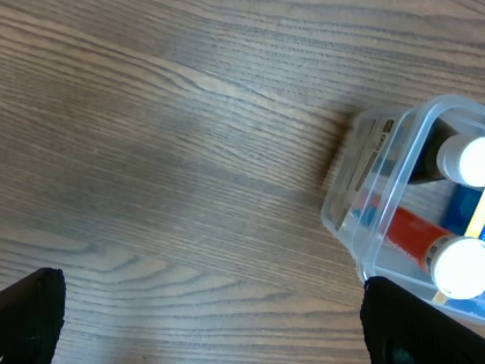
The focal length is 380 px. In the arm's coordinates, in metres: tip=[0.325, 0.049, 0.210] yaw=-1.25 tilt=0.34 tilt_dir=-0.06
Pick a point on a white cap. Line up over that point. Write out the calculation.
White cap: pixel (471, 157)
Spot straight below the gripper: (176, 160)
Offset right in the image ≈ 0.163 m
Offset up in the image ≈ 0.018 m
Image right, in the arm's axes = (cos(yaw), sin(yaw)) = (cos(-1.25), sin(-1.25)) = (0.315, -0.949)
Image up, in the arm's axes = (-sin(yaw), cos(yaw)) = (0.949, 0.315)
Move = offset right × image right + offset up × image up = 0.163 × (0.315, -0.949) + 0.018 × (0.949, 0.315) = (0.068, -0.149) m
New position = tip + move = (0.325, 0.049) + (0.068, -0.149) = (0.393, -0.100) m
Distance to move = √(0.068² + (-0.149)²) = 0.164 m
Lined up before moving (within 0.02 m)? 0.164 ≥ 0.02, so no
